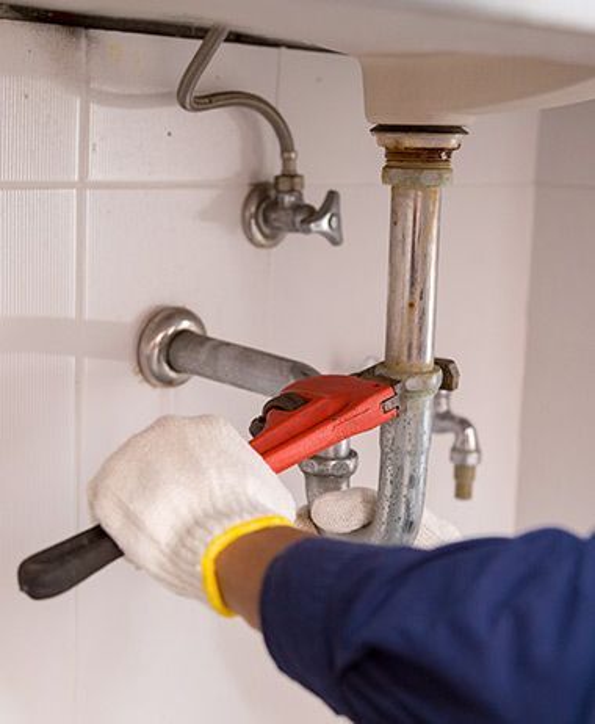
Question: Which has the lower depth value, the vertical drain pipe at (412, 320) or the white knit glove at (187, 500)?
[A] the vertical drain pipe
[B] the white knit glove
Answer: B

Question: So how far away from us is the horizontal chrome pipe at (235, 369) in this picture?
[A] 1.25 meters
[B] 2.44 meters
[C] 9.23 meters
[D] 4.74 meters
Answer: A

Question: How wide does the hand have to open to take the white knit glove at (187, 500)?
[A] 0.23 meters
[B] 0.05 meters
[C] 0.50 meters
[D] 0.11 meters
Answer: D

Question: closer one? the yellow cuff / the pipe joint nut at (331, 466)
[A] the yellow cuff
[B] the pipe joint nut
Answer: A

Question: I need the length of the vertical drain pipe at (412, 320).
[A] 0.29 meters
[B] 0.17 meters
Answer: A

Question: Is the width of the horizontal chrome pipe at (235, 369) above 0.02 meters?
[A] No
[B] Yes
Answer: B

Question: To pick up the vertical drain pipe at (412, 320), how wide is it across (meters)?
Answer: 0.03 meters

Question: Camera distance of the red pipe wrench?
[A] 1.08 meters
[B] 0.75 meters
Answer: A

